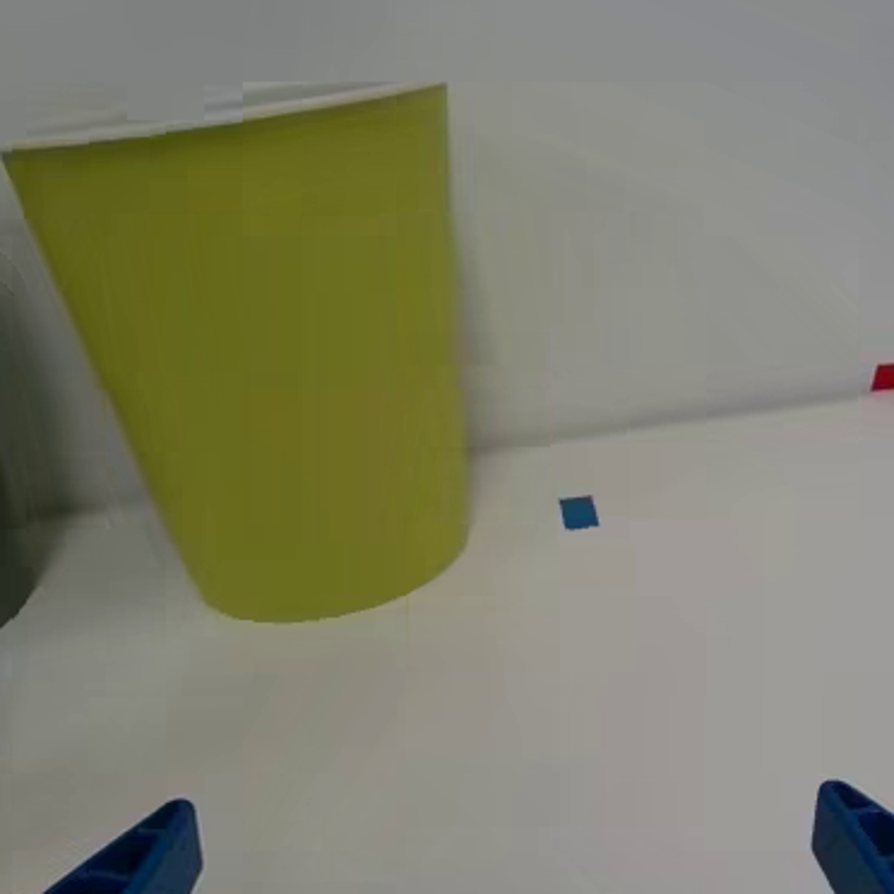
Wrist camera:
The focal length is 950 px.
Input: Edge to edge, how wide is the light green bin (inches)? Number only.
Output: 6.6
Input: What is the distance between the camera and the light green bin (inches)? Number only.
Output: 15.7
